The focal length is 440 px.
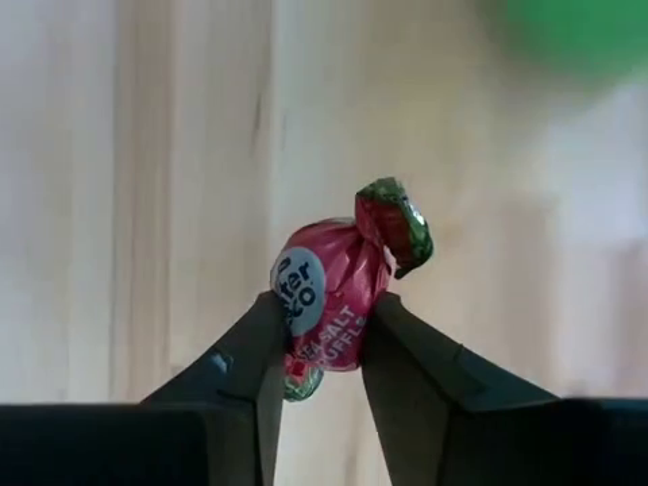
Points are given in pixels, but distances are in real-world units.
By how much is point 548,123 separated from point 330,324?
0.161m

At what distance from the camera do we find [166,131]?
18.0 cm

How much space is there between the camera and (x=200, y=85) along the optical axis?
0.181 metres

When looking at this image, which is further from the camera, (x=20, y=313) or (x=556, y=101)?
(x=556, y=101)

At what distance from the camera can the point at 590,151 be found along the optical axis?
20.2 centimetres

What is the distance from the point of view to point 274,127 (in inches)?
7.28

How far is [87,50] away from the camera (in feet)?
0.572

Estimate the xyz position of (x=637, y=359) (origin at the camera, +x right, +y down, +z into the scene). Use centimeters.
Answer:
(14.1, 5.3, 20.9)

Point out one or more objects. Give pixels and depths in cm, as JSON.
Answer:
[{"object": "pink wrapped candy", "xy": [334, 304], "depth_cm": 9.1}]

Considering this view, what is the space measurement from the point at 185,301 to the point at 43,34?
0.126 metres

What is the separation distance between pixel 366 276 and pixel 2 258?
0.164 m

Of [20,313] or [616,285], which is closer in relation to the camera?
[20,313]

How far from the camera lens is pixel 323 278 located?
90 mm

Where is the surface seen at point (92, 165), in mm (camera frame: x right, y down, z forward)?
(-97, -32, 176)

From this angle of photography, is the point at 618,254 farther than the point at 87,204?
Yes

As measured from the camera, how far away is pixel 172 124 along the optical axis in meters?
0.180

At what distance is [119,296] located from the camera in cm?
18.0

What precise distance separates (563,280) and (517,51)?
0.102m
